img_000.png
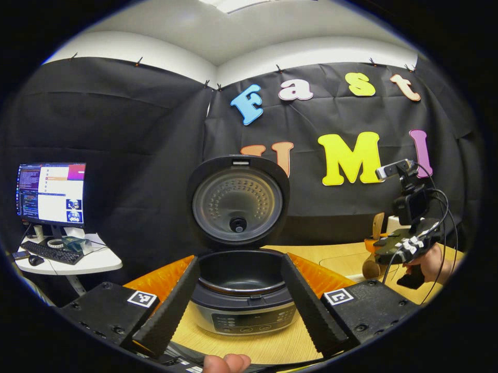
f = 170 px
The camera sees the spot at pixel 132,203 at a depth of 71.2 centimeters.
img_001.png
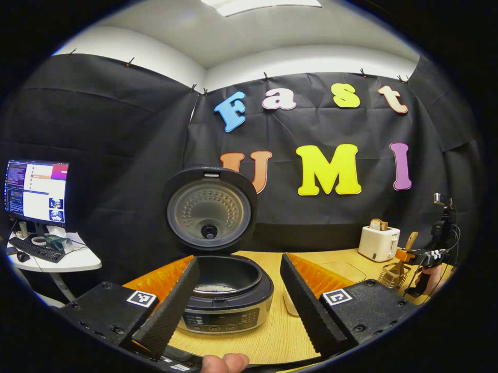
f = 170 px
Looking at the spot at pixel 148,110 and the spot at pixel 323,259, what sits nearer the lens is the spot at pixel 323,259.
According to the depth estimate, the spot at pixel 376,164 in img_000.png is 58.4 centimeters from the camera.
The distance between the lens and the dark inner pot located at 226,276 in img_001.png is 33.6 centimeters.
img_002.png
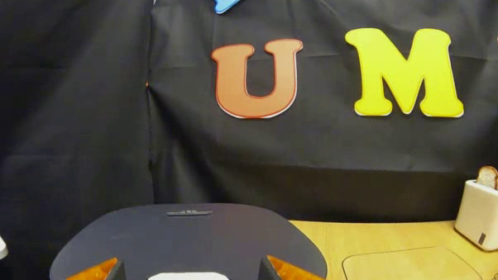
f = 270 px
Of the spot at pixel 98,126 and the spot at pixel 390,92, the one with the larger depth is the spot at pixel 98,126.
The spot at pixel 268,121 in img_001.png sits 88.0 centimeters from the camera.
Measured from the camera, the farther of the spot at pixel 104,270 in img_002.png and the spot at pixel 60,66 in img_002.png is the spot at pixel 60,66 in img_002.png.
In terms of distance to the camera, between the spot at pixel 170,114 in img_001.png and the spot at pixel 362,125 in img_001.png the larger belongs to the spot at pixel 170,114 in img_001.png.
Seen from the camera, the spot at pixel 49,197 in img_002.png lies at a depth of 66.0 centimeters.
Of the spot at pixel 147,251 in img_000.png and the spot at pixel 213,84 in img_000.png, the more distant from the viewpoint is the spot at pixel 213,84 in img_000.png.
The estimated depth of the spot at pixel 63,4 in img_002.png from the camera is 62.6 centimeters.
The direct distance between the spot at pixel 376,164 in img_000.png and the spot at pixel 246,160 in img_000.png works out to 65.9 centimeters.
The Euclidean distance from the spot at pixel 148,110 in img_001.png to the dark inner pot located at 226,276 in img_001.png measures 104.6 centimeters.
